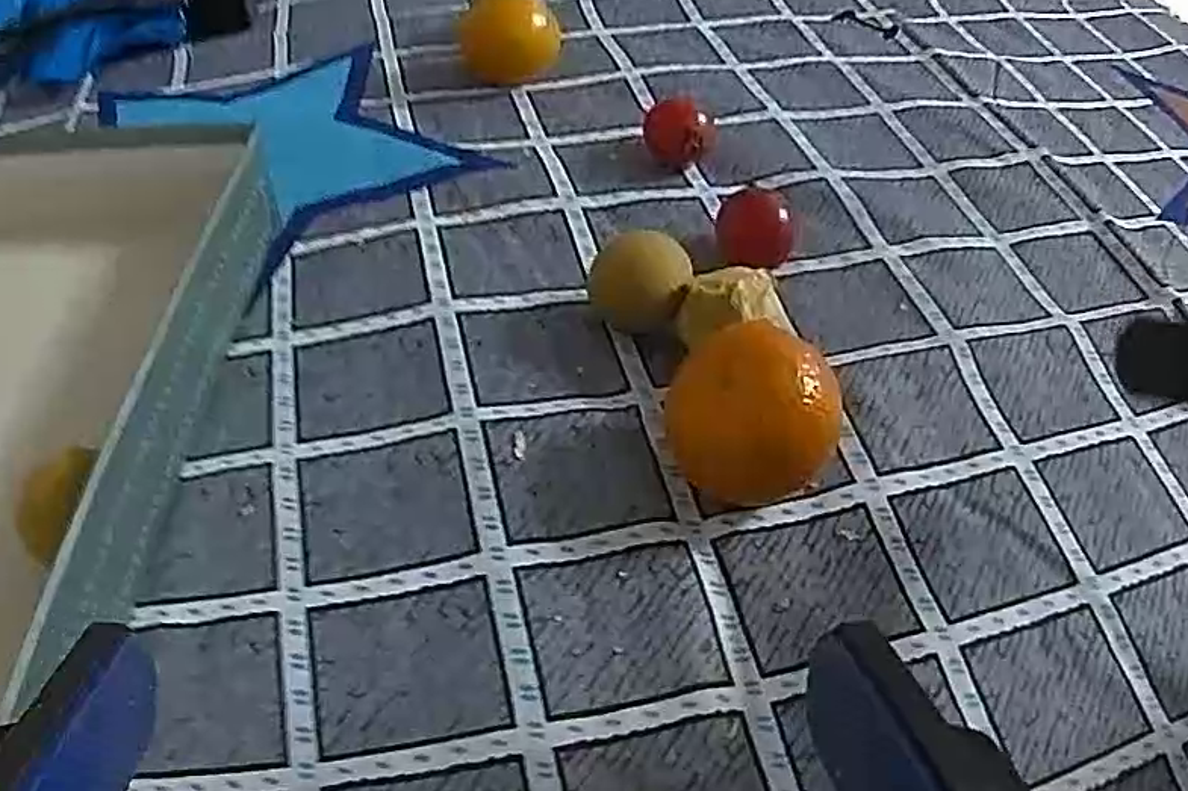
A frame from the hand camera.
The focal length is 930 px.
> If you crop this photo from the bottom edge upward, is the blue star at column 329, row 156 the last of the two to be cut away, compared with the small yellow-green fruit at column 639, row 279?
yes
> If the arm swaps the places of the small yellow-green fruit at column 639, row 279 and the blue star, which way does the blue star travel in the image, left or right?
right
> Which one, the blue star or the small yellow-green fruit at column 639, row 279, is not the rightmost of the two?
the blue star
